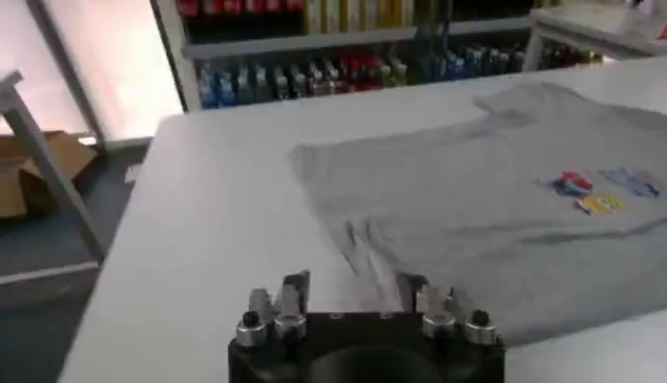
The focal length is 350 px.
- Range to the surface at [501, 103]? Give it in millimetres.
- Approximately 610 millimetres.
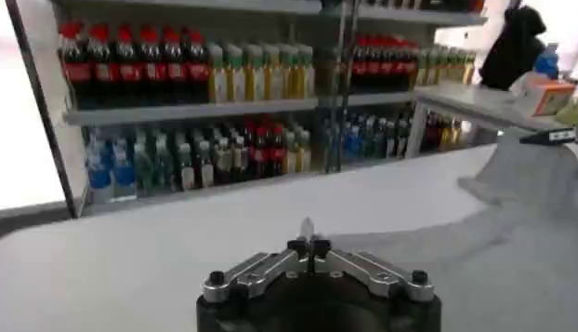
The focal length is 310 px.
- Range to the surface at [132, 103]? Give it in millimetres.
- Approximately 1027 millimetres.
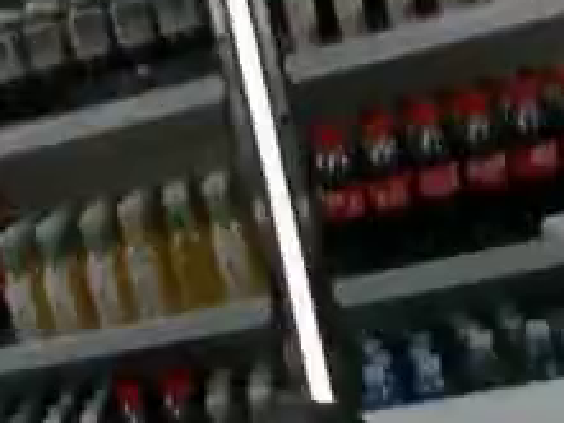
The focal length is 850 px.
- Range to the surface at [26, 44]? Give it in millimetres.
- Approximately 1377 millimetres.
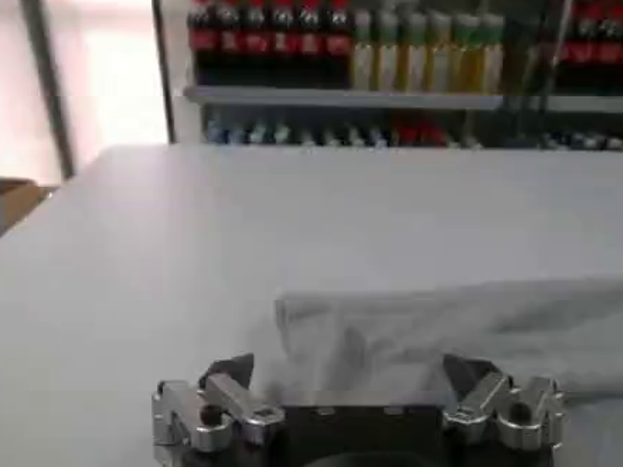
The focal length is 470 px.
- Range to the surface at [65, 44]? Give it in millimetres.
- Approximately 1853 millimetres.
